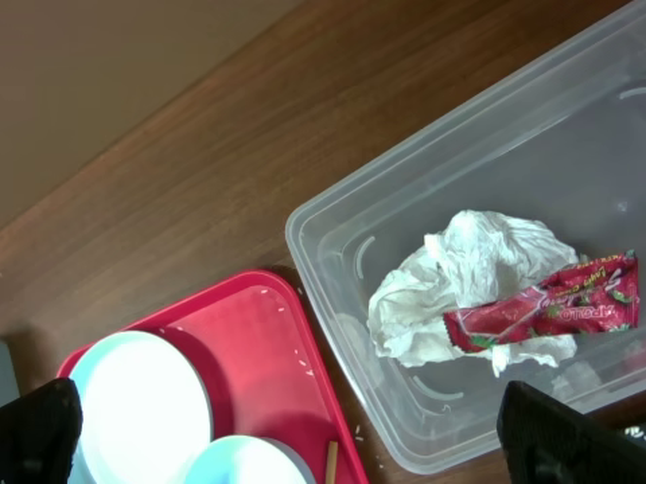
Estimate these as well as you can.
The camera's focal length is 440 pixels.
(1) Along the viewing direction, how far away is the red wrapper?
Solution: About 29.2 centimetres from the camera.
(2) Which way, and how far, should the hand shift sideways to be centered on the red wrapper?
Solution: About 17.4 centimetres to the right.
